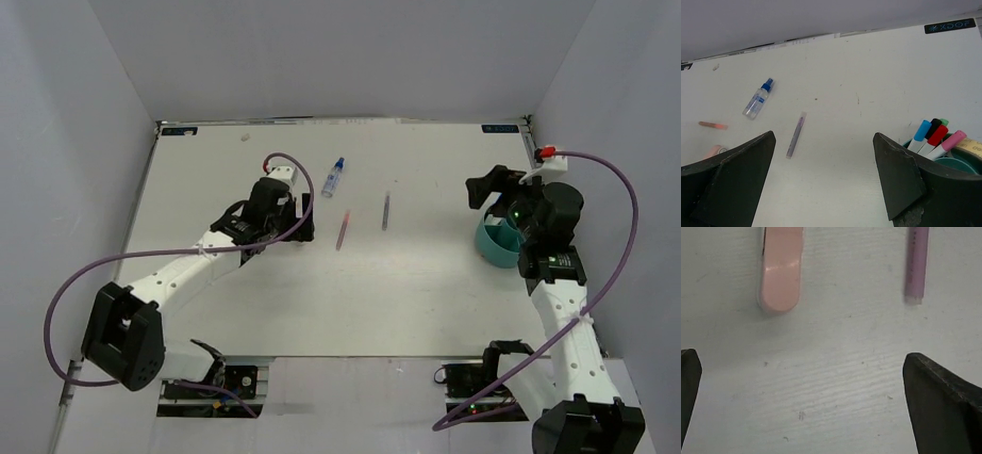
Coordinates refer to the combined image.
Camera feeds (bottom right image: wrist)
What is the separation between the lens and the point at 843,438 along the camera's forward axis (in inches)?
10.95

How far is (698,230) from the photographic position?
23.9 cm

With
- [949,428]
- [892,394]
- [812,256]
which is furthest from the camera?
[892,394]

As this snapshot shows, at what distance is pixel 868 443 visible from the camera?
0.283 m

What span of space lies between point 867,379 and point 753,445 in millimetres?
94

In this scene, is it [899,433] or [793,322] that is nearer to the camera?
[793,322]

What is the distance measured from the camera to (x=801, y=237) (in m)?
0.223

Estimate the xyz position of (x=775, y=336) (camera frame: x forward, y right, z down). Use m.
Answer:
(0.258, -0.039, -0.003)

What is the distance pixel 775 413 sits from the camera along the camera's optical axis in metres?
0.266

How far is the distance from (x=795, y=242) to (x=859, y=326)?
8.0 centimetres

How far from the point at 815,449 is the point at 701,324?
4.71 inches

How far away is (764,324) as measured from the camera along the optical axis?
0.839 feet

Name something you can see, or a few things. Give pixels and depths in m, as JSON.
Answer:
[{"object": "pink-tipped pen", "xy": [919, 233], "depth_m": 0.261}, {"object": "table", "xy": [830, 400], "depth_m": 0.273}, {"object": "pinkish eraser", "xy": [781, 262], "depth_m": 0.218}]

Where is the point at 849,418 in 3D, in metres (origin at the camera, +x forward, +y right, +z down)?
(0.277, 0.013, 0.056)

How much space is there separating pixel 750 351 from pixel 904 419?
0.410ft

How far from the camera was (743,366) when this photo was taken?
257 millimetres

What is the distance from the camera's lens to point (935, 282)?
27.8 cm

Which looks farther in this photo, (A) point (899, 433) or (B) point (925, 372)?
(A) point (899, 433)
